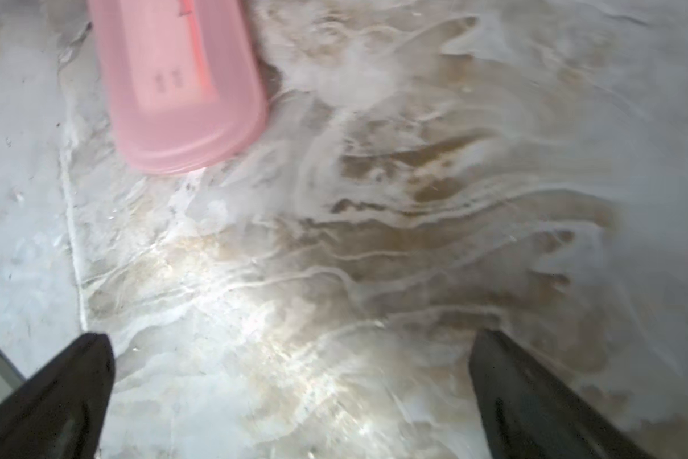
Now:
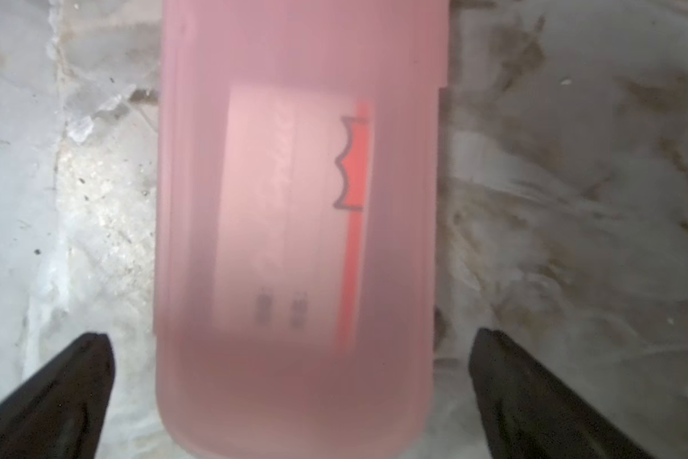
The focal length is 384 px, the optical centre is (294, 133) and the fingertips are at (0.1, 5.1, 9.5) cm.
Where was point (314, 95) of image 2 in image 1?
out of view
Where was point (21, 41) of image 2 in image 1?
[30, 26]
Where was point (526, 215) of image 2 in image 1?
out of view
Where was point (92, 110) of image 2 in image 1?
[69, 42]
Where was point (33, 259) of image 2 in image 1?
[57, 130]
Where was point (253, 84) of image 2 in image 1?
out of view
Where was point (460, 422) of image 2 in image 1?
[307, 125]
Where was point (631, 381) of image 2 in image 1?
[405, 59]
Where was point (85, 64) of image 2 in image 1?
[62, 21]
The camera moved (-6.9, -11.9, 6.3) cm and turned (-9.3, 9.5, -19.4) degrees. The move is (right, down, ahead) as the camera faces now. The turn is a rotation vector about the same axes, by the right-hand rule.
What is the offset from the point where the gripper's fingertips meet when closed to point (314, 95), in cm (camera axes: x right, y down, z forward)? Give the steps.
In image 1: out of view, so can't triangulate
Depth ≈ 11.6 cm
Right of the camera = (x − centre x) × depth ÷ focal length = (314 − 294) × 11.6 ÷ 384 = 0.6 cm
Down from the camera = (y − centre y) × depth ÷ focal length = (95 − 133) × 11.6 ÷ 384 = -1.1 cm
Offset = (right, down, depth) − fingertips = (0.6, -1.1, 11.6) − (0.1, 5.1, 9.5) = (0.5, -6.2, 2.1) cm
Between the fingers? no
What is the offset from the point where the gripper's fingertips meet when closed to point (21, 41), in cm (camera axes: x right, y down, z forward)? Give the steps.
In image 1: (30, 26)
Lens distortion: small
With the camera's turn undone = (30, 26) rotated by (9.3, -9.5, 19.4) degrees = (-28, -182)
Shift in y = -182 − 41 = -223 px
Pixels from centre = -182 − 133 = -315 px
Depth = (focal length × move down − pixels from centre × move ahead) ÷ shift = (384 × (-11.9) − (-315) × 6.3) ÷ (-223) = (-4569.6 − (-1984.5)) ÷ (-223) = -2585.1 ÷ (-223) = 11.6 cm
Right of the camera ≈ -8.2 cm
Down from the camera ≈ -2.6 cm
Offset = (right, down, depth) − fingertips = (-8.2, -2.6, 11.6) − (0.1, 5.1, 9.5) = (-8.3, -7.7, 2.1) cm
Between the fingers? no
